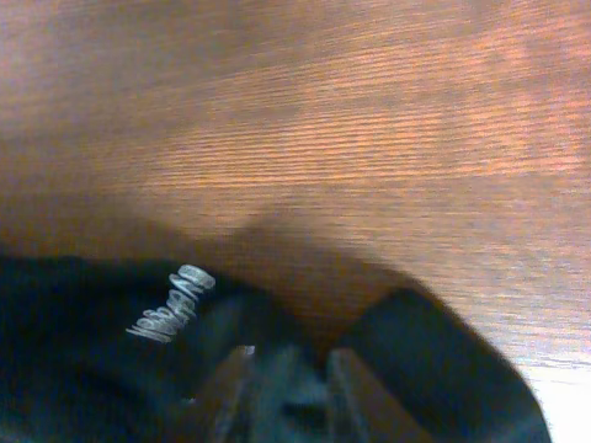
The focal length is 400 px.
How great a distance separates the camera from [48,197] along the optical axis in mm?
269

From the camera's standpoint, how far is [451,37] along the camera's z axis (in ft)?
0.635

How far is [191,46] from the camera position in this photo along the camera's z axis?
0.765 feet

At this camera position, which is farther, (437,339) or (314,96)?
(314,96)

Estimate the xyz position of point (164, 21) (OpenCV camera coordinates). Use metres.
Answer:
(-0.079, -0.120, 0.238)

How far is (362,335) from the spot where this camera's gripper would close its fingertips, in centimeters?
11.5

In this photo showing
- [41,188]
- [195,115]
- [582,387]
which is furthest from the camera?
[41,188]

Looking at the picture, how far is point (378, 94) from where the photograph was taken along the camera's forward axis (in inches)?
8.05

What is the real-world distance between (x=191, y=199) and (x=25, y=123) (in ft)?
0.463

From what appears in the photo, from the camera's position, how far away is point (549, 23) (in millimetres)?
182

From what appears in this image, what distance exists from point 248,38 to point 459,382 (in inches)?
8.18

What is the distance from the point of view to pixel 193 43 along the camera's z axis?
0.764ft

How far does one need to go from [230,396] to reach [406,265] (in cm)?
15.2

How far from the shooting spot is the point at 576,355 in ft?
0.603

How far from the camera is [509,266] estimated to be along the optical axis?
0.626 ft

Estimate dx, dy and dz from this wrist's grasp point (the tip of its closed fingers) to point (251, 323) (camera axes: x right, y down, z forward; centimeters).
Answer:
(-2.2, 1.9, 11.5)

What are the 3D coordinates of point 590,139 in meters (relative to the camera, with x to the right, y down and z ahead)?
(0.132, -0.037, 0.179)

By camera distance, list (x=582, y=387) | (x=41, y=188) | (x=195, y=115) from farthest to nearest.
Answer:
(x=41, y=188) > (x=195, y=115) > (x=582, y=387)

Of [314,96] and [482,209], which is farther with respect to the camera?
[314,96]

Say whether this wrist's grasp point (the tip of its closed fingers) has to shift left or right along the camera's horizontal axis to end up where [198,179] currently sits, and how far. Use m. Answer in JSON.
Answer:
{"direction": "left", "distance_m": 0.056}

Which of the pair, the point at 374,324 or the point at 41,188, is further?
the point at 41,188

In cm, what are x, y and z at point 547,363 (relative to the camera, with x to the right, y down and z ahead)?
(11.8, 6.7, 18.8)

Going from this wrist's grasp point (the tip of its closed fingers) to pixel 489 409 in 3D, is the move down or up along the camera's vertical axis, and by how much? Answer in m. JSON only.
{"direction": "down", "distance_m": 0.049}

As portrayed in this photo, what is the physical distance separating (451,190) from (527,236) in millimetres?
41

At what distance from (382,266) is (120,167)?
172 mm

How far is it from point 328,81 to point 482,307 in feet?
0.453

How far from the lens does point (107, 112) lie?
0.828 ft
